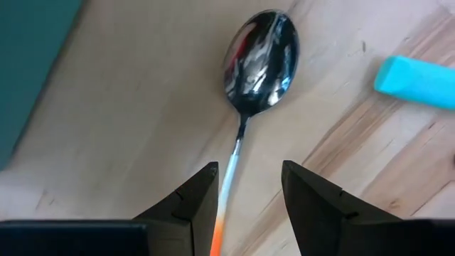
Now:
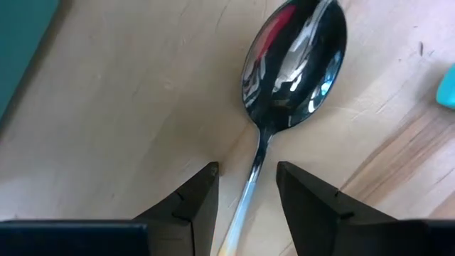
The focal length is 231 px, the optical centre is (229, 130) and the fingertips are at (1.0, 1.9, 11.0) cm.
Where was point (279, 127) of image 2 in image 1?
[254, 112]
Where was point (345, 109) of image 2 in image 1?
[306, 96]
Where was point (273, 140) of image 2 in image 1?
[250, 121]
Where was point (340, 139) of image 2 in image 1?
[303, 119]
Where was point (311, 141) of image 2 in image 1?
[281, 122]
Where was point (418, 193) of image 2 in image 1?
[365, 161]
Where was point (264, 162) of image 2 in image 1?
[244, 139]
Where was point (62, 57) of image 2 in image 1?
[79, 57]
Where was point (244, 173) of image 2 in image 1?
[229, 148]
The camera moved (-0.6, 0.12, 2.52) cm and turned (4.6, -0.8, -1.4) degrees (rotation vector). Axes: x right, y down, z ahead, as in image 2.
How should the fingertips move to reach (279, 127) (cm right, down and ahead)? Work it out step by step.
Same point in image 1: (254, 112)
Lens distortion: small
Corrected for the turn = (254, 112) rotated by (-4.6, 0.8, 1.4) degrees = (257, 131)
Disparity in x = 257 - 279 = -22 px
Pixels from centre = 257 - 229 = 28 px
Depth = (focal length * move right - pixels from centre * move ahead) / disparity = (231 * (-0.6) - 28 * 2.52) / (-22) = (-138.6 - 70.56) / (-22) = -209.16 / (-22) = 9.5 cm
Right of the camera = (x - centre x) * depth / focal length = (279 - 229) * 9.5 / 231 = 2.1 cm
Down from the camera = (y - centre y) * depth / focal length = (127 - 130) * 9.5 / 231 = -0.1 cm
Offset = (right, down, depth) - fingertips = (2.1, -0.1, 9.5) - (1.0, 1.9, 11.0) = (1.1, -2.0, -1.5) cm
Would the fingertips close on that exact spot? no
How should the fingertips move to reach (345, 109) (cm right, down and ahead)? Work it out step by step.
Same point in image 1: (306, 96)
Lens distortion: small
Corrected for the turn = (306, 96) rotated by (-4.6, 0.8, 1.4) degrees = (310, 117)
Disparity in x = 310 - 345 = -35 px
Pixels from centre = 310 - 229 = 81 px
Depth = (focal length * move right - pixels from centre * move ahead) / disparity = (231 * (-0.6) - 81 * 2.52) / (-35) = (-138.6 - 204.12) / (-35) = -342.72 / (-35) = 9.8 cm
Right of the camera = (x - centre x) * depth / focal length = (345 - 229) * 9.8 / 231 = 4.9 cm
Down from the camera = (y - centre y) * depth / focal length = (109 - 130) * 9.8 / 231 = -0.9 cm
Offset = (right, down, depth) - fingertips = (4.9, -0.9, 9.8) - (1.0, 1.9, 11.0) = (3.9, -2.8, -1.2) cm
Would the fingertips close on that exact spot? no
